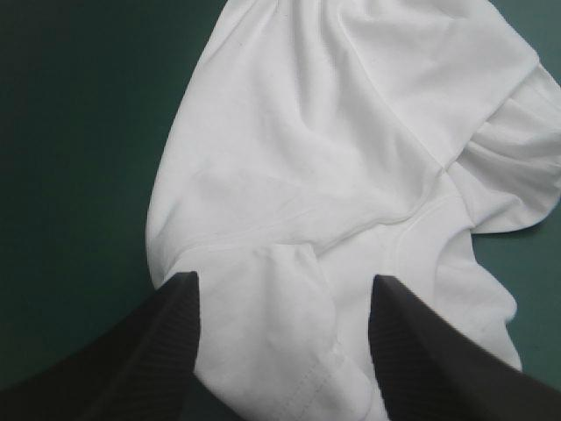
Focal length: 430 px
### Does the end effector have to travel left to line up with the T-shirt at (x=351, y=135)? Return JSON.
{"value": false}

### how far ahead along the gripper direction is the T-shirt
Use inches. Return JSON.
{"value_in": 7.4}

